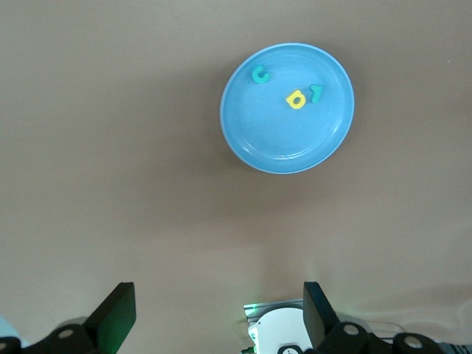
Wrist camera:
How far do I shift left or right to line up with the blue plate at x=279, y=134? In m, please. Answer in JSON. Count right as positive.
=> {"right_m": 0.075}
Per the end effector's camera, does it need to go up or down to point at the blue plate? Answer in JSON.
=> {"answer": "up"}
Along the approach direction, how far must the gripper still advance to reach the blue plate? In m, please. Answer in JSON.
=> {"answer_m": 0.302}
